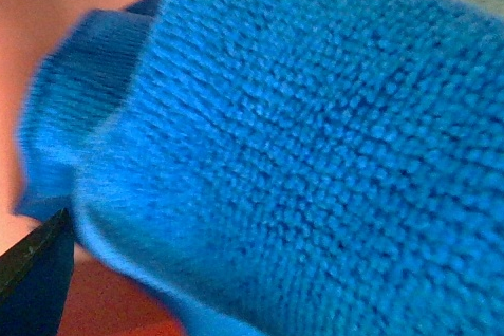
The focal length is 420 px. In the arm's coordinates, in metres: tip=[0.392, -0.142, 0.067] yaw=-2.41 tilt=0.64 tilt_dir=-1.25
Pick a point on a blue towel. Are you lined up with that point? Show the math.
Blue towel: at (312, 173)
Spot straight below the gripper: (239, 218)
Error right in the image ≈ 0.001 m
Error up in the image ≈ 0.013 m
Image right, in the arm's axes = (cos(yaw), sin(yaw)) = (cos(-2.41), sin(-2.41)) = (-0.744, -0.668)
Image up, in the arm's axes = (-sin(yaw), cos(yaw)) = (0.668, -0.744)
Move = error right × image right + error up × image up = 0.001 × (-0.744, -0.668) + 0.013 × (0.668, -0.744) = (0.008, -0.010) m
New position = tip + move = (0.392, -0.142) + (0.008, -0.010) = (0.400, -0.152) m
Length of the move = √(0.008² + (-0.010)²) = 0.013 m
Lined up (within 0.02 m)? 0.013 < 0.02, so yes
